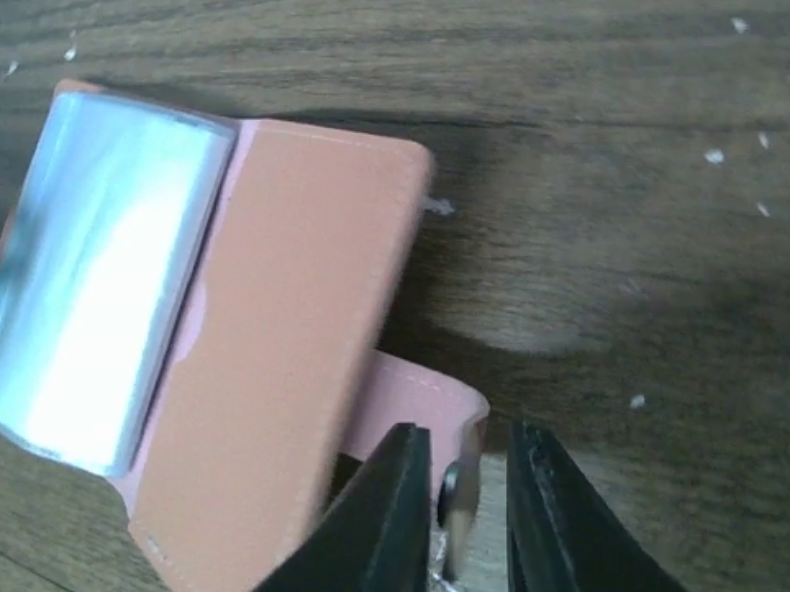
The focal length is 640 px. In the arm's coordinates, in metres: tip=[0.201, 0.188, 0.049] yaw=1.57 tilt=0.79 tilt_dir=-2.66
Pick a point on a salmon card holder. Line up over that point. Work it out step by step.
Salmon card holder: at (194, 277)
Going straight down, the gripper lands at: (548, 446)
Gap right in the picture ≈ -0.080 m
Gap up in the picture ≈ 0.037 m
Picture right, in the arm's axes = (cos(yaw), sin(yaw)) = (cos(1.57), sin(1.57)) = (0.001, 1.000)
Picture up, in the arm's axes = (-sin(yaw), cos(yaw)) = (-1.000, 0.001)
Move = gap right × picture right + gap up × picture up = -0.080 × (0.001, 1.000) + 0.037 × (-1.000, 0.001) = (-0.037, -0.080) m
New position = tip + move = (0.201, 0.188) + (-0.037, -0.080) = (0.164, 0.108) m
Distance to move = √((-0.037)² + (-0.080)²) = 0.088 m
Lined up to begin with (within 0.02 m)? 0.088 ≥ 0.02, so no
